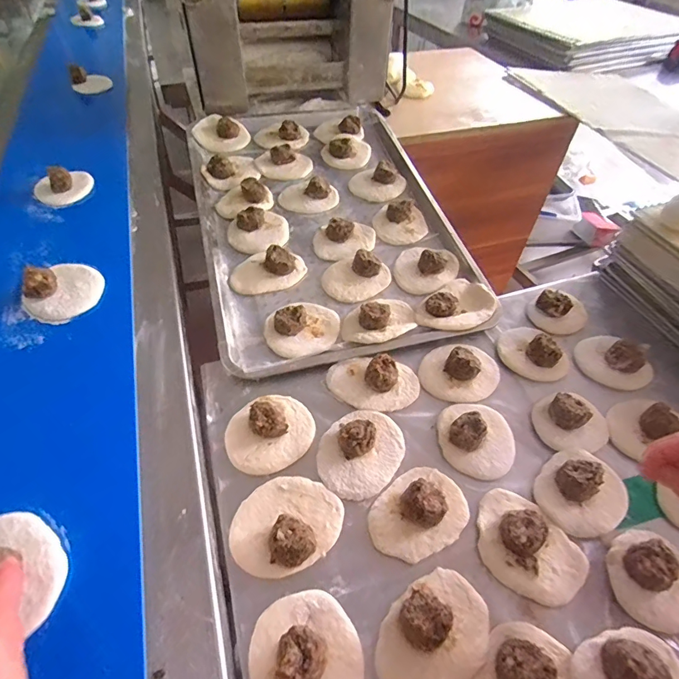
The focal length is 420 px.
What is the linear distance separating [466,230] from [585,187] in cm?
110.2

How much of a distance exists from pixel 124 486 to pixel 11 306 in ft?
0.926

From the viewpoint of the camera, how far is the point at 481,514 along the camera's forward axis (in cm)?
42.6

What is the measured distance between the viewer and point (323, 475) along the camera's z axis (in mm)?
441

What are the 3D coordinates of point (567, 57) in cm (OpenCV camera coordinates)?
(66.9, -82.6, 122.9)

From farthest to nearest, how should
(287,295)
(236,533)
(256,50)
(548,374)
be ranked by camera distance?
(256,50) > (287,295) > (548,374) > (236,533)

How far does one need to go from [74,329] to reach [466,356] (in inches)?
18.80

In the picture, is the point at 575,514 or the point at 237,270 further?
the point at 237,270

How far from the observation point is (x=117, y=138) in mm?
824

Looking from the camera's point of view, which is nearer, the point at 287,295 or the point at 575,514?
the point at 575,514

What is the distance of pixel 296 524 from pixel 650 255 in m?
0.604

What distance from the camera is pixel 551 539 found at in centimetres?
40.8

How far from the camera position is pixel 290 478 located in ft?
1.424

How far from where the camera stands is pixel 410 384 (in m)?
0.518

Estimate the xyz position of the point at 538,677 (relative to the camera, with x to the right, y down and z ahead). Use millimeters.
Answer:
(153, 260, 322)

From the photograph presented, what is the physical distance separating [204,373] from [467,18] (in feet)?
5.650

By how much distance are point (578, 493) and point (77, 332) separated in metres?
0.590

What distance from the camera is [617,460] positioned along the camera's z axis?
0.479 metres

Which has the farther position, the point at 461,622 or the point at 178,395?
the point at 178,395

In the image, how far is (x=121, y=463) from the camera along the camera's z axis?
1.425 ft

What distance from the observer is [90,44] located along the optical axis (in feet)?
4.089

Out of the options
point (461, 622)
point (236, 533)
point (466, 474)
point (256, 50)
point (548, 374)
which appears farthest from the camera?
point (256, 50)

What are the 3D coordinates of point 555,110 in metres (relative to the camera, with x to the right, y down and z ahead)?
(0.527, -0.560, 1.023)
